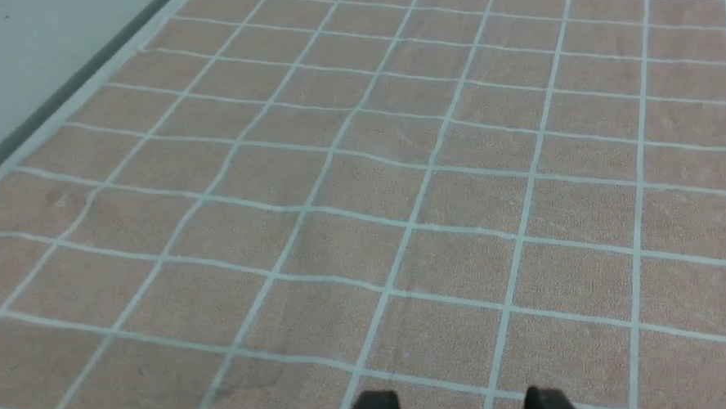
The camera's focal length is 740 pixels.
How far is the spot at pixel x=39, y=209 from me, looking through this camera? about 32.9cm
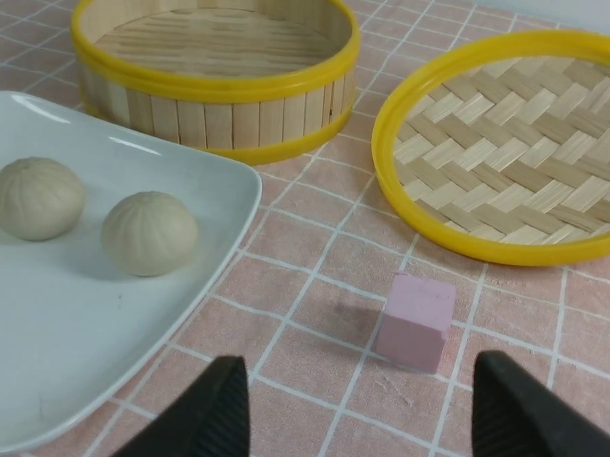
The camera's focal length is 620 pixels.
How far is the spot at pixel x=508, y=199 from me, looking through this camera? about 42.6cm
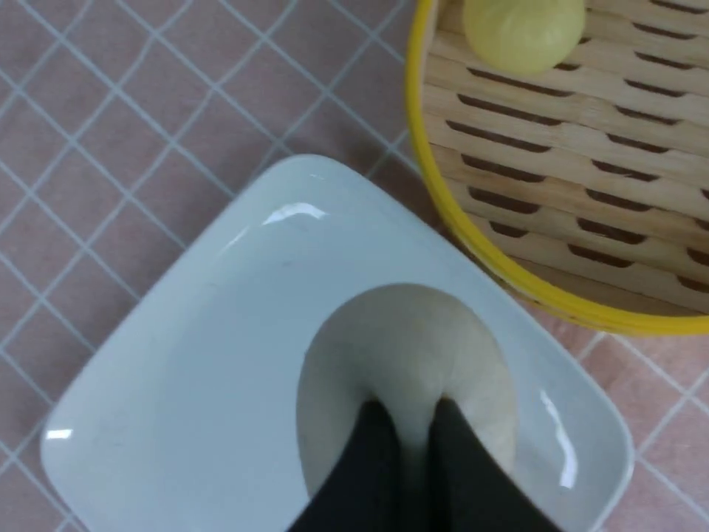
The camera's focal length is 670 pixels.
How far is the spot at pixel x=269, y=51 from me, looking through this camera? about 39.1cm
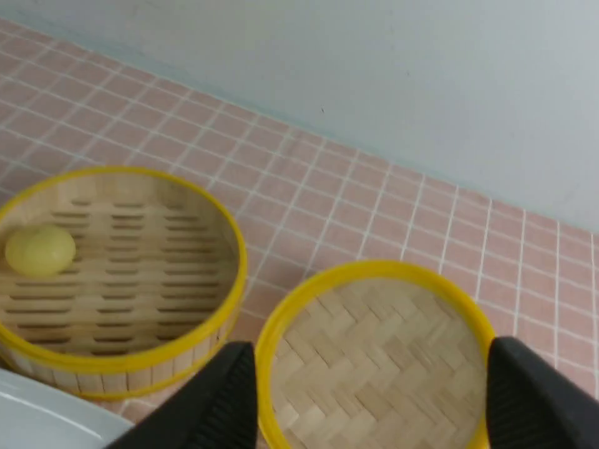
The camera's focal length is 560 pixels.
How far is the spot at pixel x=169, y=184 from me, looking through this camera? about 59.7cm
